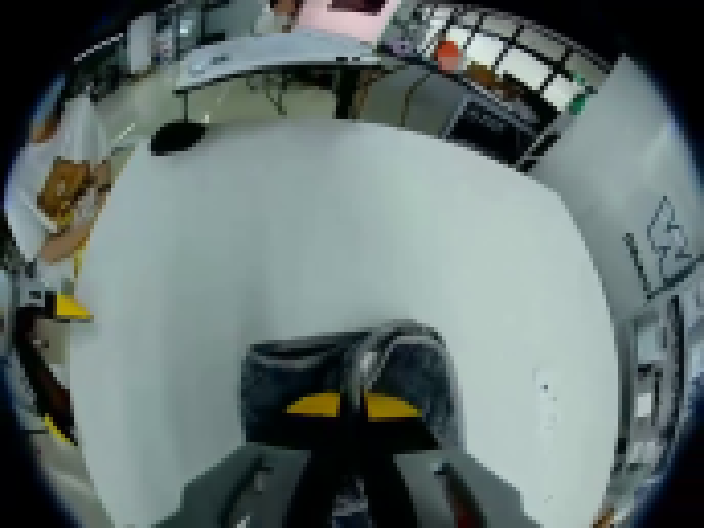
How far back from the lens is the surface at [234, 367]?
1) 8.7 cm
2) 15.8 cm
2

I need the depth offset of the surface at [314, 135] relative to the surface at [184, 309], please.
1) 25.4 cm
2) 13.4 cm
2

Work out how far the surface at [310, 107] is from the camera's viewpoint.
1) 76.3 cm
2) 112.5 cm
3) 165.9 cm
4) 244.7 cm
3

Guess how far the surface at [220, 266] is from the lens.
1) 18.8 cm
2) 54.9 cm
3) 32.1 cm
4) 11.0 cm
1

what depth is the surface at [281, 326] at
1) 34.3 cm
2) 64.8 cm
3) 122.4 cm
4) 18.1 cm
4

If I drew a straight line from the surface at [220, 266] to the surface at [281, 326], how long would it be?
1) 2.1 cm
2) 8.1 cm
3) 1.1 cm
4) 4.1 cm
2

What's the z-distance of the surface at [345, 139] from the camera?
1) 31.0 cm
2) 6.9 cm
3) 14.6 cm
1

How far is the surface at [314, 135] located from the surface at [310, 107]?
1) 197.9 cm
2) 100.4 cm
1

